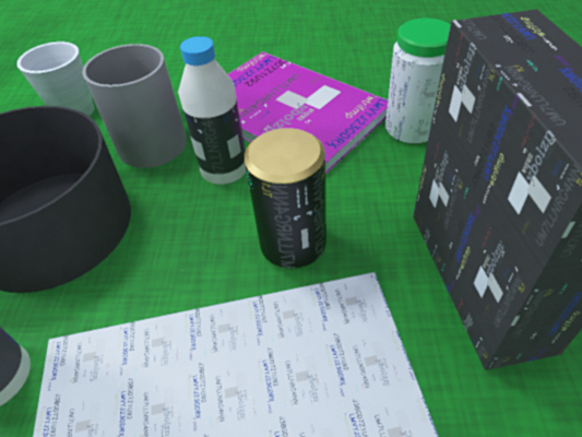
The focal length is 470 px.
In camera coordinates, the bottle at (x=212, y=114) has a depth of 18 in.
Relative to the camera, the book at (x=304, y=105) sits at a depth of 23 in.
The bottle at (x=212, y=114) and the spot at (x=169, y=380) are 10 in apart.
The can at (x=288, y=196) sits 15 in from the camera.
